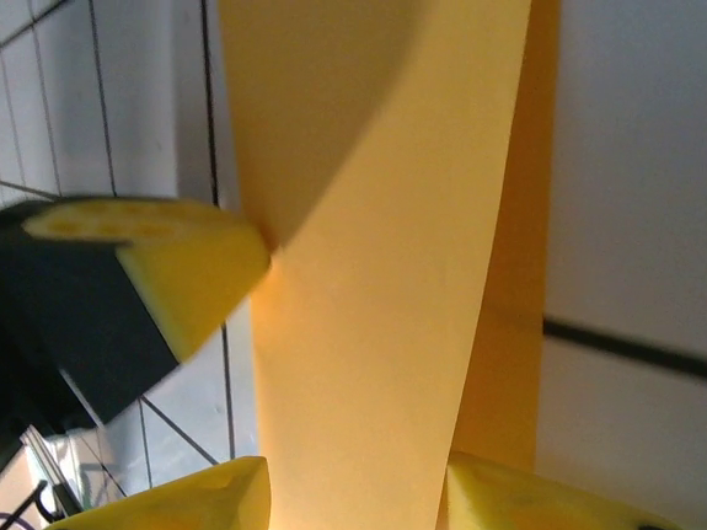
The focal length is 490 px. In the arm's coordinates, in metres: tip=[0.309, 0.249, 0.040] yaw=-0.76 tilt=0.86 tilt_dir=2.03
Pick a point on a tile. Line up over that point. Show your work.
Tile: at (26, 92)
Spot straight below the gripper: (438, 431)
Gap right in the image ≈ -0.331 m
Gap up in the image ≈ 0.130 m
Image right, in the arm's axes = (cos(yaw), sin(yaw)) = (cos(-0.76), sin(-0.76)) = (0.725, -0.689)
Image up, in the arm's axes = (-sin(yaw), cos(yaw)) = (0.689, 0.725)
Move = gap right · image right + gap up · image up = -0.331 · (0.725, -0.689) + 0.130 · (0.689, 0.725) = (-0.150, 0.322) m
New position = tip + move = (0.309, 0.249) + (-0.150, 0.322) = (0.159, 0.571) m
Distance to move = √((-0.150)² + 0.322²) = 0.355 m
Lined up already (within 0.02 m)? 0.355 ≥ 0.02, so no
